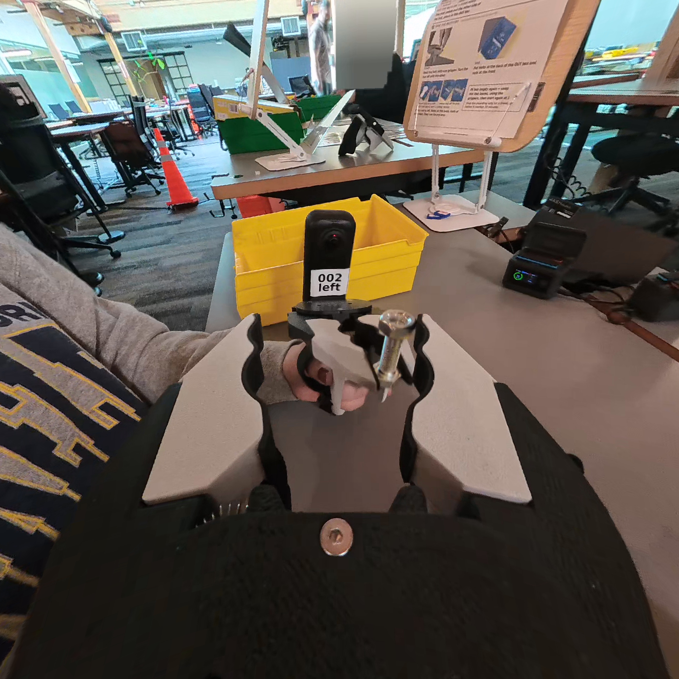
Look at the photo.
- I'm trying to figure out if the grey sleeve at pixel (x=139, y=341) or the orange cone at pixel (x=176, y=176) is closer to the camera. Which?
= grey sleeve
- which one is more distant the stand at pixel (x=477, y=81) or the bolt at pixel (x=392, y=347)
= stand
- How far is the yellow bin at pixel (x=389, y=257) from where the picture was taken, in centimeters? Number only.
= 42.3
- depth of the lit screen at pixel (x=531, y=277)
[centimeters] Number only.
= 43.5
- How far back from the lens is the grey table at pixel (x=533, y=367), in centimeters? Number only.
= 34.9
- Measure how far the lit screen at pixel (x=531, y=277) and the bolt at pixel (x=392, y=347) are from each other. [centimeters] Number only.
= 40.3
- When you look at this photo, can you tell me which of the two, the spot at pixel (x=220, y=403) or the spot at pixel (x=674, y=626), is positioned farther away from the camera that took it?
= spot at pixel (x=674, y=626)
